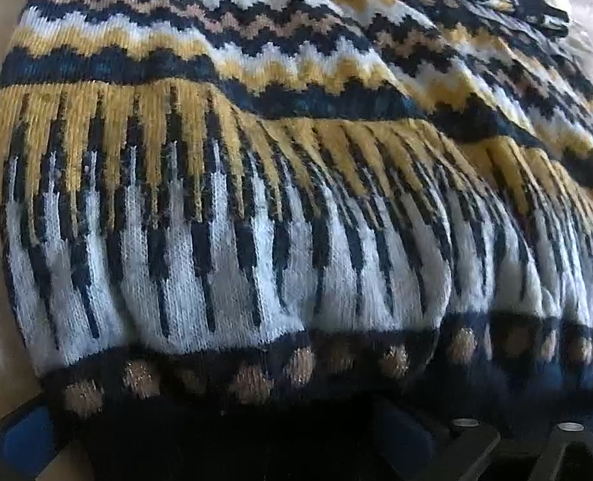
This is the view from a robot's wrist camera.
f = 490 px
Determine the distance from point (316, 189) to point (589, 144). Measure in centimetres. 19.4 centimetres.
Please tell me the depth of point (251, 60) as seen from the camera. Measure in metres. 0.186 metres.
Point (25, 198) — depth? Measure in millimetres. 114 millimetres.
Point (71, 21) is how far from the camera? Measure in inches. 6.0 inches.
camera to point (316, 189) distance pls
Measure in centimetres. 14.7 centimetres.
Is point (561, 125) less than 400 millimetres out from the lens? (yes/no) Yes.
